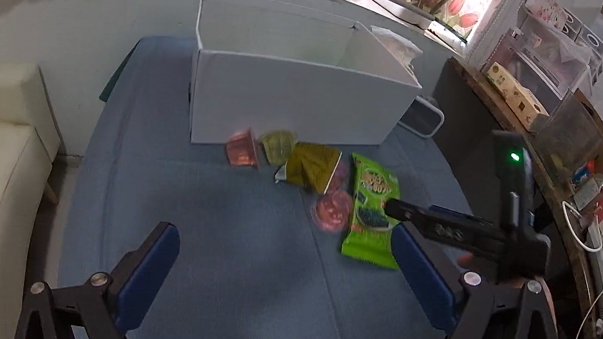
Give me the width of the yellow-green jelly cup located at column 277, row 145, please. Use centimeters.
3.8 centimeters
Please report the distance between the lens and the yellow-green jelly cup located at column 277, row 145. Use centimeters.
28.9 centimeters
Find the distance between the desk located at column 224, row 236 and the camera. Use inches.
8.8 inches
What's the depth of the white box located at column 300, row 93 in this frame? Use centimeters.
26.7 centimeters
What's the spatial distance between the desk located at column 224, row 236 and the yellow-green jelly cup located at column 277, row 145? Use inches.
4.6 inches
